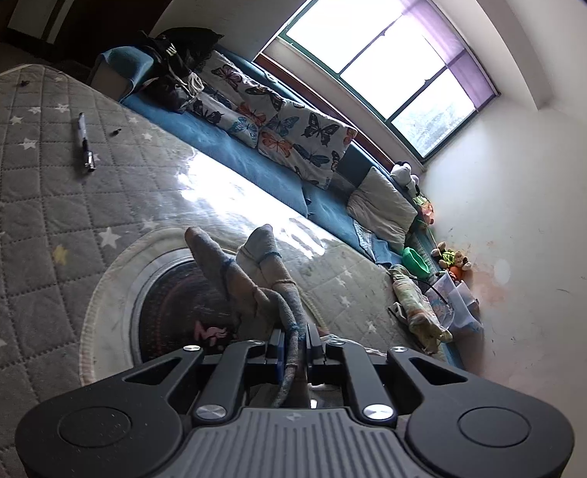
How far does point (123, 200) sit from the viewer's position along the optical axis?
0.973 ft

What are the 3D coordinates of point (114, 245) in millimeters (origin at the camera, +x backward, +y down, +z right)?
(-252, 3, -183)

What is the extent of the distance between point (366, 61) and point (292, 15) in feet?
3.670

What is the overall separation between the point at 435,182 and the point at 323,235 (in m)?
2.618

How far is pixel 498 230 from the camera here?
73.42 inches

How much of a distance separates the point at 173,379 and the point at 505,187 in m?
2.689

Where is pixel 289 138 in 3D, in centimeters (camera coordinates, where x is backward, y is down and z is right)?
(-178.6, -65.7, -2.9)

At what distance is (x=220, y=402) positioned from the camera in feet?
0.208

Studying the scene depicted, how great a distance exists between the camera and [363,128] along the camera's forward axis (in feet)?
8.534

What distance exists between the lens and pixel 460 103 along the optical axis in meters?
2.528

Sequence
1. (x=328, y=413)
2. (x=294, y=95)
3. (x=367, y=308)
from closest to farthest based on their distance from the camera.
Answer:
1. (x=328, y=413)
2. (x=367, y=308)
3. (x=294, y=95)

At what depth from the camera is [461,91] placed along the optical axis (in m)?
2.439

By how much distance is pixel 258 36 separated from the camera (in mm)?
1581

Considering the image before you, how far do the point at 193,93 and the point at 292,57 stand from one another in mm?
1307

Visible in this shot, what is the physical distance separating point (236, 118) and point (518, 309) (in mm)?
2198

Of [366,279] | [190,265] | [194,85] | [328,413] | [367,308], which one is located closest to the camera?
[328,413]

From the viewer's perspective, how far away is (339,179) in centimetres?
208.7

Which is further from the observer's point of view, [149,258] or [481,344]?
[481,344]

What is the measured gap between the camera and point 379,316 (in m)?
0.535

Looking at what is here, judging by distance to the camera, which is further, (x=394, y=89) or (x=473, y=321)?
(x=394, y=89)

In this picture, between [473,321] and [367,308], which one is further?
[473,321]

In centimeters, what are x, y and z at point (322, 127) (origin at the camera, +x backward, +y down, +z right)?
(-181.0, -74.6, 19.0)

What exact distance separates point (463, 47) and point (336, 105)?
1614mm
